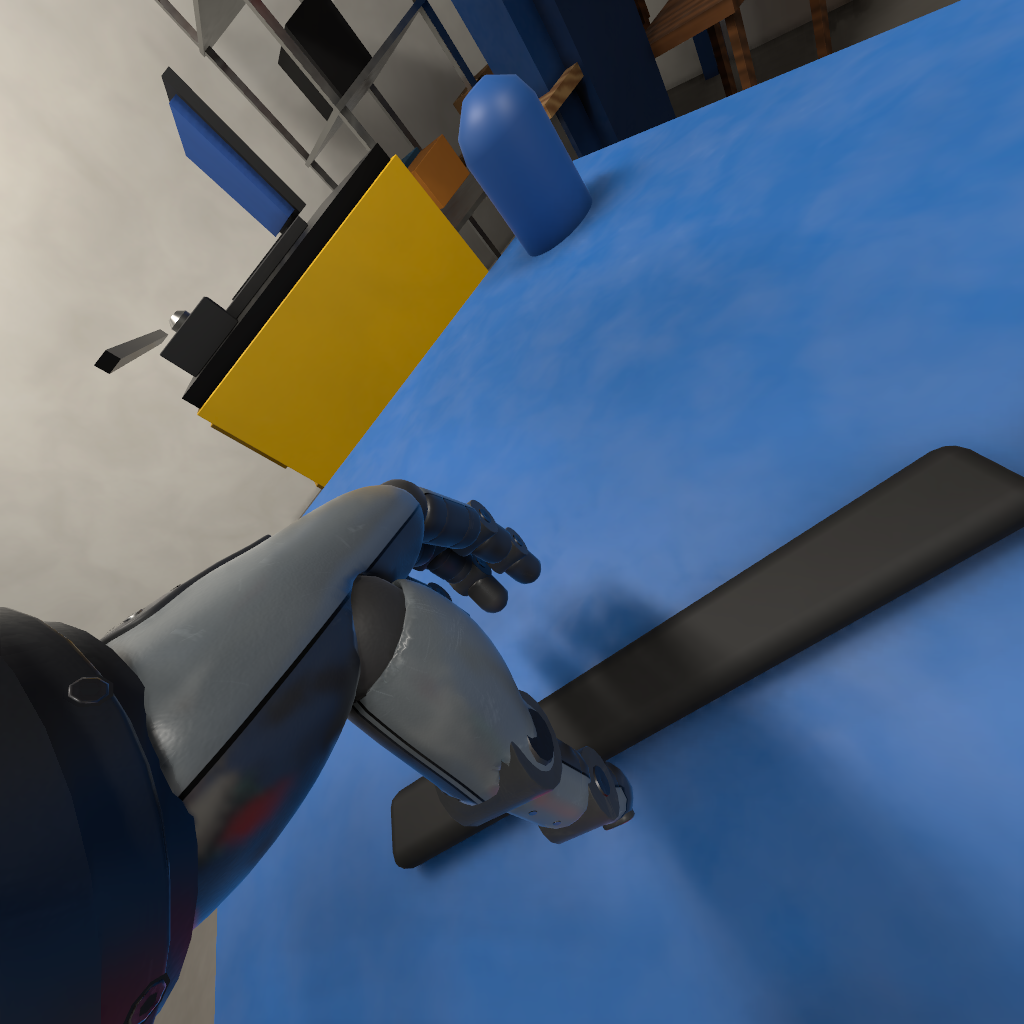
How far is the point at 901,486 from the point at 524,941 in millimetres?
226

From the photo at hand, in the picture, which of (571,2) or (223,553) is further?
(223,553)

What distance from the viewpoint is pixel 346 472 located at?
555 mm

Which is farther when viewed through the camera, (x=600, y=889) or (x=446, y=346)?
(x=446, y=346)

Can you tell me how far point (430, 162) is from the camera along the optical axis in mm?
1689

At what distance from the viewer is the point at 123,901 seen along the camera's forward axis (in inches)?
1.55

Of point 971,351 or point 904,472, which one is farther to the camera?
point 971,351

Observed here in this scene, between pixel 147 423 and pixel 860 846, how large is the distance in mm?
3091

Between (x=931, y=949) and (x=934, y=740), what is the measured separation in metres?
0.052

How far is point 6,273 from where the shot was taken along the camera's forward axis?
1897mm

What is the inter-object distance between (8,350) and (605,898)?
3.110 meters

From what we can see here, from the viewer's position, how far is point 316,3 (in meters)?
1.440

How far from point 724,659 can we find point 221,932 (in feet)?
1.238

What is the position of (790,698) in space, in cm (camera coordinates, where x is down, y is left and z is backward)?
(6.8, -10.2, -15.8)

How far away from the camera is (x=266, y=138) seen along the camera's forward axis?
2.149 metres

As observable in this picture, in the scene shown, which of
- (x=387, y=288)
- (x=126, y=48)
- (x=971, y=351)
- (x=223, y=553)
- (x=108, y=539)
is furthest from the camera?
(x=223, y=553)

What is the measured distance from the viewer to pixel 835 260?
0.779 feet

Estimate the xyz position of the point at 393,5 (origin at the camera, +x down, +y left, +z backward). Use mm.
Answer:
(-2587, 605, -2199)

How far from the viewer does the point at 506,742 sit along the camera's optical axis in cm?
9.1

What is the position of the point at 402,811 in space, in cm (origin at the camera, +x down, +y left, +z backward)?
(15.3, 5.6, -22.0)

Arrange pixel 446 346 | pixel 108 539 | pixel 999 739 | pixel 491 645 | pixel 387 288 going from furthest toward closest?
1. pixel 108 539
2. pixel 387 288
3. pixel 446 346
4. pixel 999 739
5. pixel 491 645

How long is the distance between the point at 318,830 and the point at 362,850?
5.0cm

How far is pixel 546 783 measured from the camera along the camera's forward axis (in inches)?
3.69
